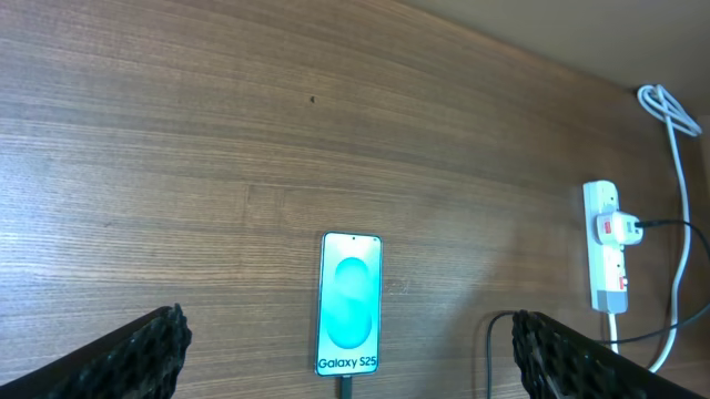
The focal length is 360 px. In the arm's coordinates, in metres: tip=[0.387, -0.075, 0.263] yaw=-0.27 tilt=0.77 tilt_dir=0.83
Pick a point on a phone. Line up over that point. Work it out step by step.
Phone: pixel (351, 253)
Where the gripper would land: (237, 290)
Offset right in the image ~ 0.114 m
Offset up in the image ~ 0.039 m
Image right, in the arm's axes = (cos(yaw), sin(yaw)) = (cos(-0.27), sin(-0.27)) = (0.964, -0.267)
Image up, in the arm's axes = (-sin(yaw), cos(yaw)) = (0.267, 0.964)
Move = offset right * image right + offset up * image up = 0.114 * (0.964, -0.267) + 0.039 * (0.267, 0.964) = (0.120, 0.007) m
New position = tip + move = (0.387, -0.075) + (0.120, 0.007) = (0.507, -0.068) m
Length of the move = sqrt(0.120**2 + 0.007**2) = 0.120 m
Lined up to begin with (within 0.02 m)? 0.120 >= 0.02, so no
